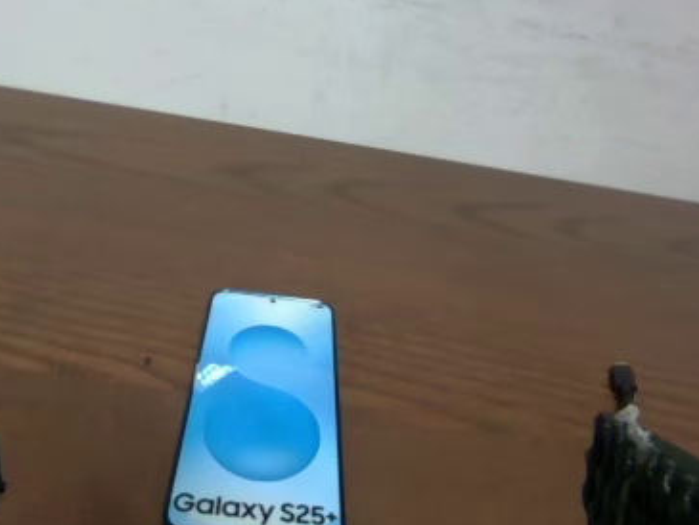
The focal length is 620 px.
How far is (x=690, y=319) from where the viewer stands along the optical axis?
47.4 centimetres

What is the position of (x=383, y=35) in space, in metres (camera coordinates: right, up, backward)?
(0.030, 0.205, -0.556)

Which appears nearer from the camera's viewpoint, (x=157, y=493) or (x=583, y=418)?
(x=157, y=493)

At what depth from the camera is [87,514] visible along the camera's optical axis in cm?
25.0

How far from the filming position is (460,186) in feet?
1.907

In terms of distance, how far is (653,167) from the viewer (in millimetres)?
647

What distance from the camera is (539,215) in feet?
1.852

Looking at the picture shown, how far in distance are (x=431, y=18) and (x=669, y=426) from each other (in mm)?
373

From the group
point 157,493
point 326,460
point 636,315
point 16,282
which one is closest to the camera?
point 157,493

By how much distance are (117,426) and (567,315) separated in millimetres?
304

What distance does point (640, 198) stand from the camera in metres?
0.650

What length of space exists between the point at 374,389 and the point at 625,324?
208 millimetres

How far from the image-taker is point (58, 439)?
0.274 m

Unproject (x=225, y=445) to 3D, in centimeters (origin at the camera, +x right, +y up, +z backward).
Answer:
(-5.7, -8.3, -28.2)

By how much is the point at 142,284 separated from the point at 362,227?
18.1 centimetres

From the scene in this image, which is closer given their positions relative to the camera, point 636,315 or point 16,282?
point 16,282

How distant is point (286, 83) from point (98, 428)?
1.264ft

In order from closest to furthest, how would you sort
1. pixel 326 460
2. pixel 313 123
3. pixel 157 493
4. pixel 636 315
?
pixel 157 493 → pixel 326 460 → pixel 636 315 → pixel 313 123

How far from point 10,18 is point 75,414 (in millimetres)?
417

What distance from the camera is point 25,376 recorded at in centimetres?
29.7

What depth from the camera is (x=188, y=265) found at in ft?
1.309

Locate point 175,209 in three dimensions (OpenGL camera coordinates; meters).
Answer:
(-0.129, 0.039, -0.450)

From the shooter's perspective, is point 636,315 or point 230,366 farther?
point 636,315
